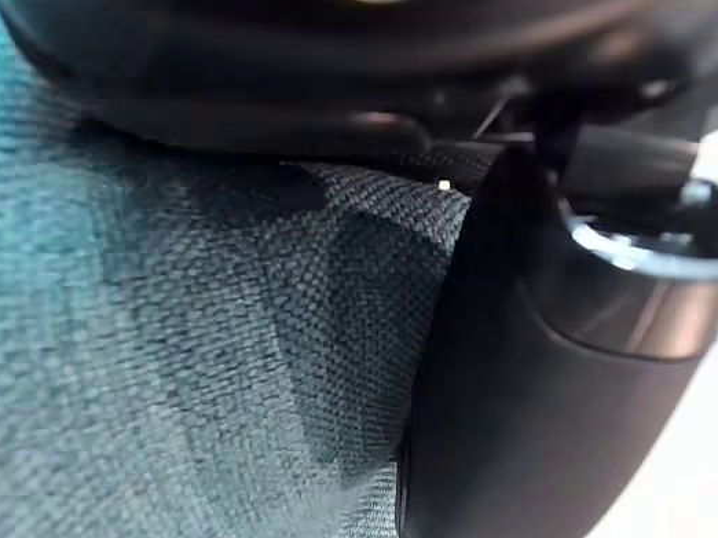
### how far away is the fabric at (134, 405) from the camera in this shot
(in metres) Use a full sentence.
Measured from the camera, the fabric at (134, 405) is 0.06 m away.

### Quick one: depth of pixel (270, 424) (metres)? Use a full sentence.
Pixel (270, 424) appears at a camera distance of 0.07 m.

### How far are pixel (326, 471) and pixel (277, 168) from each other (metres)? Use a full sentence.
The actual distance between pixel (326, 471) and pixel (277, 168) is close to 0.06 m.

